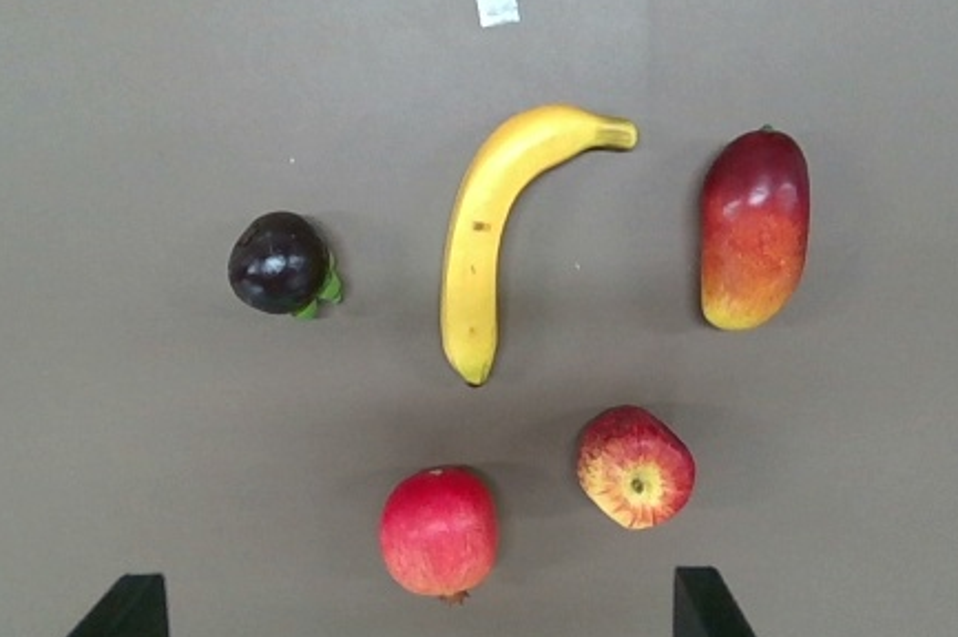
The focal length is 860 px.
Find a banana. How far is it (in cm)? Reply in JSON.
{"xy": [545, 136], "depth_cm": 50.8}
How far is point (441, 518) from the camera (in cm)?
52.0
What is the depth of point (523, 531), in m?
0.587
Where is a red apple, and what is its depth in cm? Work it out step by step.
Location: (633, 461)
Opposite edges: (590, 423), (677, 510)
Span in the image = √((677 - 590)² + (510 - 423)²) = 123 px
Real span ≈ 7.3 cm
Distance = focal length × real span / span in the image = 860 × 7.3 / 123 = 51.0 cm
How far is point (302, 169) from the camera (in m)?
0.548
